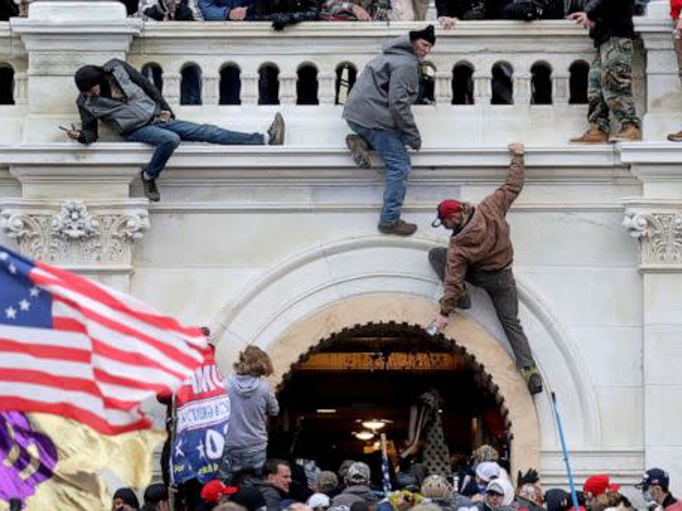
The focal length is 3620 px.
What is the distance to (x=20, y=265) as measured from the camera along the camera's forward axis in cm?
2580

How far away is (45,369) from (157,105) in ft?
25.0

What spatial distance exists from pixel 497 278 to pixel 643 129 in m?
1.96

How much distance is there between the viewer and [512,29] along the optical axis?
110 ft

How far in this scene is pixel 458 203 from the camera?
32469 millimetres

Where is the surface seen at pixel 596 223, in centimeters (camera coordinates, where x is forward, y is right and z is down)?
(3322, 234, -29)

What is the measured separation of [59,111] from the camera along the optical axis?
109ft

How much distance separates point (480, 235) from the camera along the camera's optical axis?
32.6 meters

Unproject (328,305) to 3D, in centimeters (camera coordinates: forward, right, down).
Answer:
(3325, -12, 46)

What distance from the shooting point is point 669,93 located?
3322 cm

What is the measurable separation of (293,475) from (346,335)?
173cm

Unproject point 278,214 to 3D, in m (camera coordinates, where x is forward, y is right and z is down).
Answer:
(33.28, -0.57, -0.38)

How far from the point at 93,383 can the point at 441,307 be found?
7754 millimetres

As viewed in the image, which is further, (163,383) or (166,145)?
(166,145)

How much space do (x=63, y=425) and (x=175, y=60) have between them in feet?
22.1

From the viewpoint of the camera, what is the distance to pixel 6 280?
2581 centimetres

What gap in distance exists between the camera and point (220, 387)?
31.9 m

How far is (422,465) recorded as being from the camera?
1401 inches

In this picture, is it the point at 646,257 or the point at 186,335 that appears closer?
the point at 186,335

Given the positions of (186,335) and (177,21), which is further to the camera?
(177,21)

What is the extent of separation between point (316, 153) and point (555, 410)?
10.5 ft
